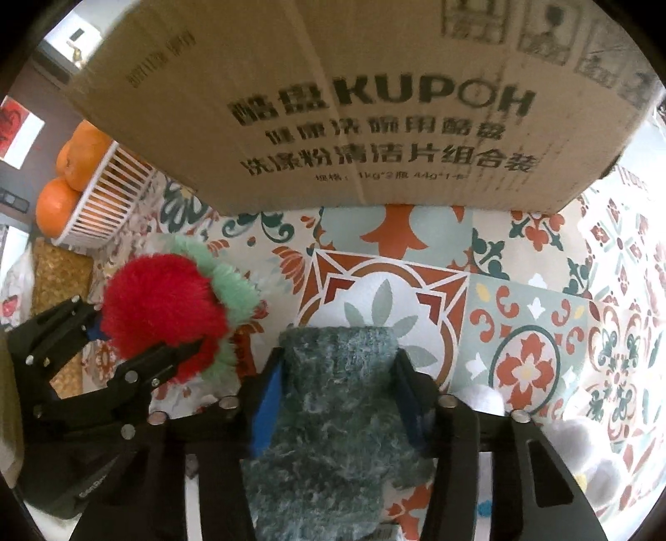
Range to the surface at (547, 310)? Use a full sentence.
The distance between the lens and the surface at (547, 310) is 11.2 cm.

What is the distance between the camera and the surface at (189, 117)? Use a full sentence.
From the viewpoint of this photo, the surface at (189, 117) is 6.9 cm away.

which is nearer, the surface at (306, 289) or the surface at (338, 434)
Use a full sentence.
Between the surface at (306, 289) and the surface at (338, 434), the one more in the foreground is the surface at (338, 434).

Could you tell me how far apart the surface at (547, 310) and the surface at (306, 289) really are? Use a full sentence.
The distance of the surface at (547, 310) from the surface at (306, 289) is about 14.6 cm.

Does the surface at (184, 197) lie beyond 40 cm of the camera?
No.

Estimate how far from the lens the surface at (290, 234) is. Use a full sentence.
From the lens, the surface at (290, 234) is about 15.9 cm away.

